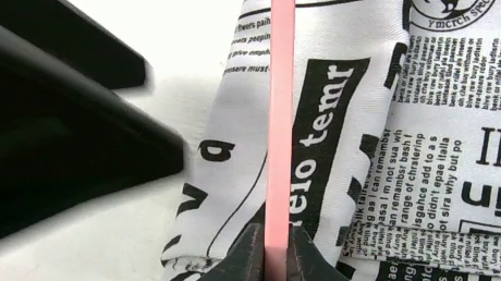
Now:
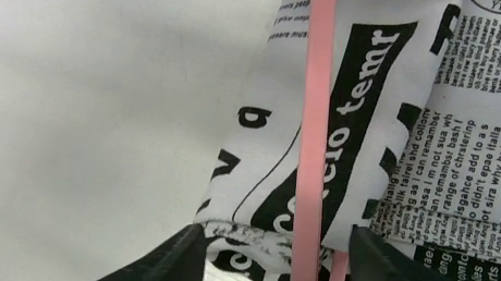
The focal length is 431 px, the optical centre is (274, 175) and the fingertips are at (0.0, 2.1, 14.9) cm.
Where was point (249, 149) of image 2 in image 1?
[216, 183]
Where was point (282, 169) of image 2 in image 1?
[252, 201]
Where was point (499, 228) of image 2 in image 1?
[458, 236]
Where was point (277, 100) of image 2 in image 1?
[239, 134]
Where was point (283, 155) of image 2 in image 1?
[251, 187]
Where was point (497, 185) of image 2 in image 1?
[451, 194]
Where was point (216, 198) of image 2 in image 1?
[186, 234]
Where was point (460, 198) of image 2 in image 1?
[416, 211]
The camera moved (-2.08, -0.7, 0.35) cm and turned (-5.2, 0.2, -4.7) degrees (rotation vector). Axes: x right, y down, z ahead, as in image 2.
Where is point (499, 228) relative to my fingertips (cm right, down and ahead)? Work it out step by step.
In image 1: (458, 236)
Lens distortion: small
Corrected for the turn = (458, 236) rotated by (5.2, -0.2, 4.7) degrees = (450, 211)
Disparity in x = 450 - 499 = -49 px
Pixels from centre = 450 - 274 = 176 px
Depth = (focal length * move right - pixels from centre * move ahead) / disparity = (431 * (-2.08) - 176 * 0.35) / (-49) = (-896.48 - 61.6) / (-49) = -958.08 / (-49) = 19.6 cm
Right of the camera = (x - centre x) * depth / focal length = (499 - 274) * 19.6 / 431 = 10.2 cm
Down from the camera = (y - centre y) * depth / focal length = (228 - 175) * 19.6 / 431 = 2.4 cm
From the fingertips = (right, down, depth) - fingertips = (10.2, 2.4, 19.6) - (0.0, 2.1, 14.9) = (10.2, 0.3, 4.7) cm
Is that point where the fingertips would close? no
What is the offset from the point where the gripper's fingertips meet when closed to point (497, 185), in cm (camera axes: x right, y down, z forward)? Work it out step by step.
In image 1: (451, 194)
Lens distortion: small
Corrected for the turn = (451, 194) rotated by (5.2, -0.2, 4.7) degrees = (448, 169)
Disparity in x = 448 - 497 = -49 px
Pixels from centre = 448 - 274 = 174 px
Depth = (focal length * move right - pixels from centre * move ahead) / disparity = (431 * (-2.08) - 174 * 0.35) / (-49) = (-896.48 - 60.9) / (-49) = -957.38 / (-49) = 19.5 cm
Right of the camera = (x - centre x) * depth / focal length = (497 - 274) * 19.5 / 431 = 10.1 cm
Down from the camera = (y - centre y) * depth / focal length = (185 - 175) * 19.5 / 431 = 0.5 cm
From the fingertips = (right, down, depth) - fingertips = (10.1, 0.5, 19.5) - (0.0, 2.1, 14.9) = (10.1, -1.6, 4.6) cm
Is that point where the fingertips would close? no
